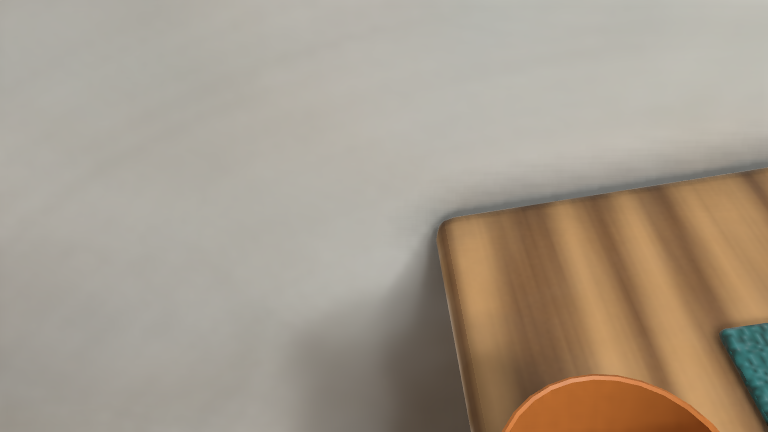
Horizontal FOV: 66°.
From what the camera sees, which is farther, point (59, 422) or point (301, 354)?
point (59, 422)

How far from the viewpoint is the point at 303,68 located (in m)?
0.341

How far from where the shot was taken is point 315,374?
0.591 metres

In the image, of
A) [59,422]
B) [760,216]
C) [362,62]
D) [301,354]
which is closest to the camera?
[362,62]

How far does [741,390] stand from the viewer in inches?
12.32

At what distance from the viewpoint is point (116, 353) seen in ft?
1.761

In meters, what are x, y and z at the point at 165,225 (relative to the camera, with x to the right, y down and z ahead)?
(-0.156, 0.007, 0.424)

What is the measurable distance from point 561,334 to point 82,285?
36.0cm

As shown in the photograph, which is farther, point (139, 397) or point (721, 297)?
point (139, 397)

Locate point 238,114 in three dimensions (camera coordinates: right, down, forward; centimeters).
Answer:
(-8.8, -6.2, 36.0)

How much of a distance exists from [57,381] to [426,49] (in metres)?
0.476

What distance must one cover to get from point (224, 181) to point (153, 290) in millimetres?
138

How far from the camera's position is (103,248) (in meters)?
0.436

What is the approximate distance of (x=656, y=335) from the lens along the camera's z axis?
342mm

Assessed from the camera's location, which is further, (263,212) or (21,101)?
(263,212)

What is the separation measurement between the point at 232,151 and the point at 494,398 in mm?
219

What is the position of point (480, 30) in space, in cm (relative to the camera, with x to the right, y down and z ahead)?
(5.4, -10.4, 33.2)

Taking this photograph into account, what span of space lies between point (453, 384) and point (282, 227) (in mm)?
296

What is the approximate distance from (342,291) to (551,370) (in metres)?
0.207

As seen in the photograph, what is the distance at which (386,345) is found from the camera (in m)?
0.562

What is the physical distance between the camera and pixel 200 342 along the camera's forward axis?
0.534m

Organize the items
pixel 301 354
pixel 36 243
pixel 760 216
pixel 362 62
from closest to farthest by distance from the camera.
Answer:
pixel 362 62 → pixel 760 216 → pixel 36 243 → pixel 301 354

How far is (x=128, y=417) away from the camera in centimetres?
62.5
